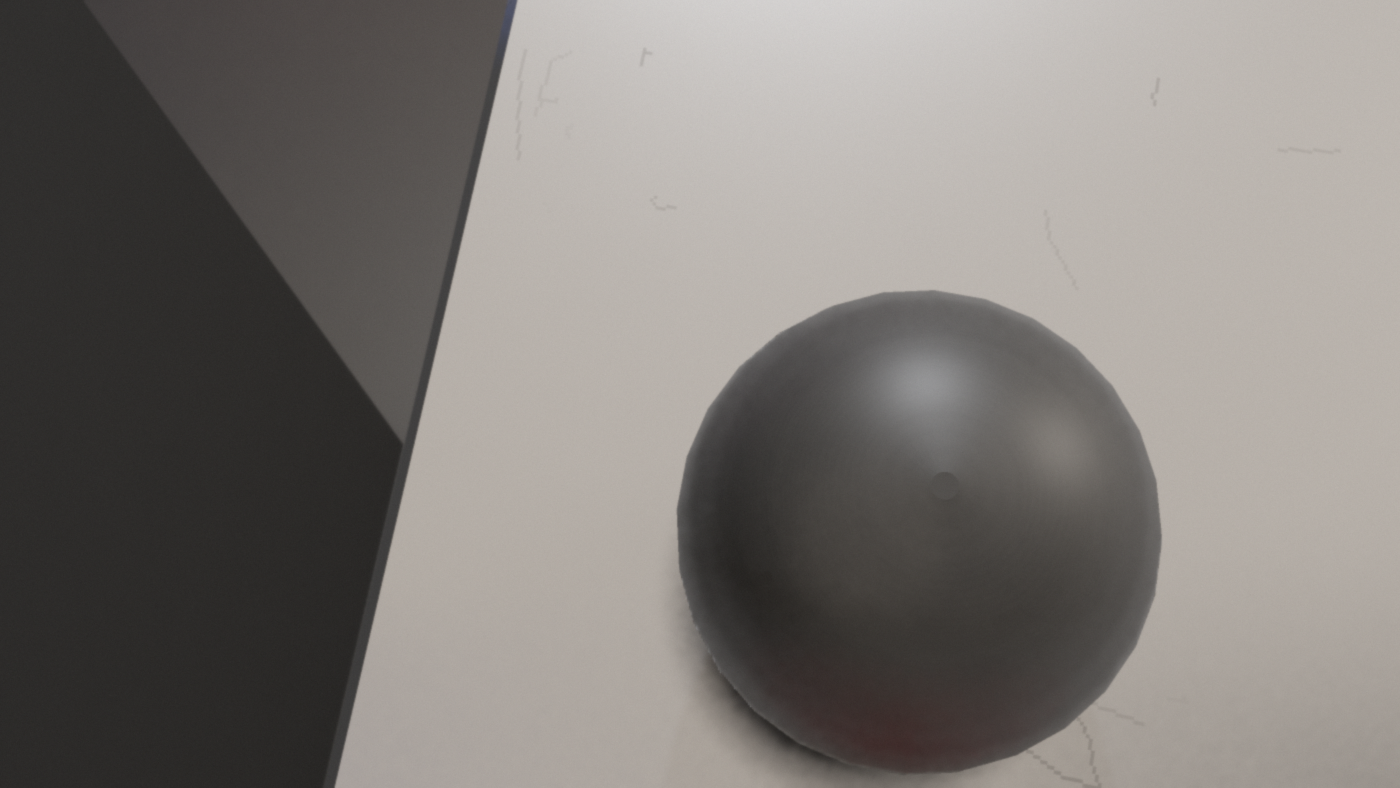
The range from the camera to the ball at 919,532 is 24 cm.
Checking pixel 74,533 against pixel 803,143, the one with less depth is pixel 803,143.
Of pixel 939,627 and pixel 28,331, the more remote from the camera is pixel 28,331.
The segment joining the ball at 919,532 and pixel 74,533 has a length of 52 cm.
